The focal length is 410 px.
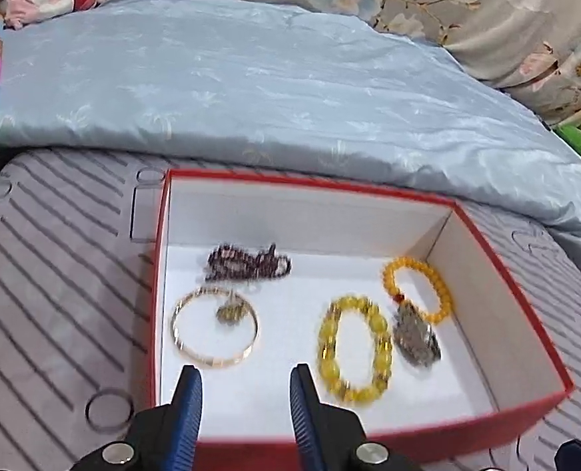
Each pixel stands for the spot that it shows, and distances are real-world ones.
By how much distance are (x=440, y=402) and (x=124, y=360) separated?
0.199m

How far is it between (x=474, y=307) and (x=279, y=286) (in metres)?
0.150

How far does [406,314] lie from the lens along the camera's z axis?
0.924 ft

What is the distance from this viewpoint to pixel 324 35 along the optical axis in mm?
931

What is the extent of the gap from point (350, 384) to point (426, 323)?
0.076m

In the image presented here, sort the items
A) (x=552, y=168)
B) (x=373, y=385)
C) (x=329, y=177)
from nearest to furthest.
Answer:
(x=373, y=385) → (x=329, y=177) → (x=552, y=168)

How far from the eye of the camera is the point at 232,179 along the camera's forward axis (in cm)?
27.1

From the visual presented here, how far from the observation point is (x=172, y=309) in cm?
24.7

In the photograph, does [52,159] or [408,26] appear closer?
[52,159]

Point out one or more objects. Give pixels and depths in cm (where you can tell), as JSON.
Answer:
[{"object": "yellow bead bracelet", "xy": [354, 348]}, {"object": "dark bead string", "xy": [248, 261]}, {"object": "orange bead bracelet", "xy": [419, 288]}, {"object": "grey pendant", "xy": [414, 334], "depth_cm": 26.6}, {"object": "gold bangle", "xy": [216, 336]}, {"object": "red box", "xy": [453, 444], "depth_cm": 18.0}]

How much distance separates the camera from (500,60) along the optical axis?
3.570 feet

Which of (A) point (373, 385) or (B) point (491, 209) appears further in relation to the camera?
(B) point (491, 209)

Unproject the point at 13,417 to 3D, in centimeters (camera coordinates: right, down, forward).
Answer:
(-14.1, 9.2, 15.9)

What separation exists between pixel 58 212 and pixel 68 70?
26.5cm

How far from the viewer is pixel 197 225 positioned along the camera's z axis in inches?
11.30

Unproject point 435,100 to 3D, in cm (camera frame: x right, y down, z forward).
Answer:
(28.1, -26.1, 72.4)

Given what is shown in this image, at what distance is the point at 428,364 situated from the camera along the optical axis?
25.8 centimetres

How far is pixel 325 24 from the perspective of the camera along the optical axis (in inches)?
38.97
